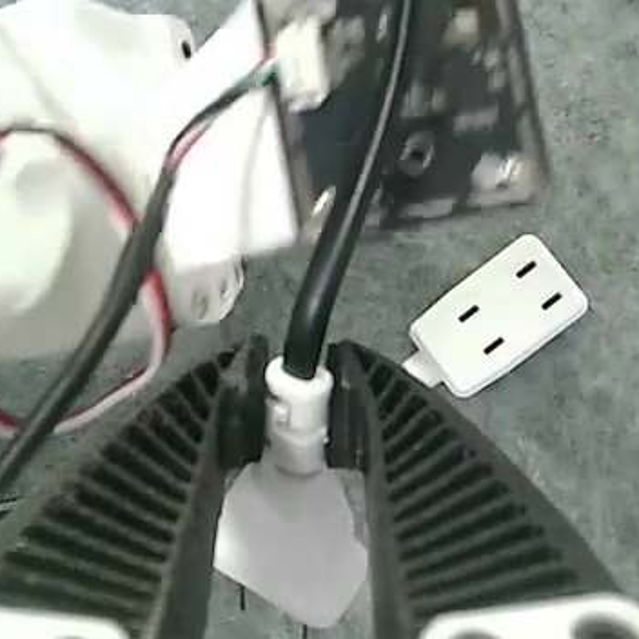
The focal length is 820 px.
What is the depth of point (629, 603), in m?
0.078
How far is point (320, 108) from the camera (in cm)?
11.7
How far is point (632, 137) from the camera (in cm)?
28.0
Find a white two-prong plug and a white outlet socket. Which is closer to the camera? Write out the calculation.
White two-prong plug: pixel (287, 523), depth ≈ 13.1 cm
White outlet socket: pixel (503, 316), depth ≈ 24.5 cm
Compare the depths: 13.1 < 24.5
Answer: white two-prong plug
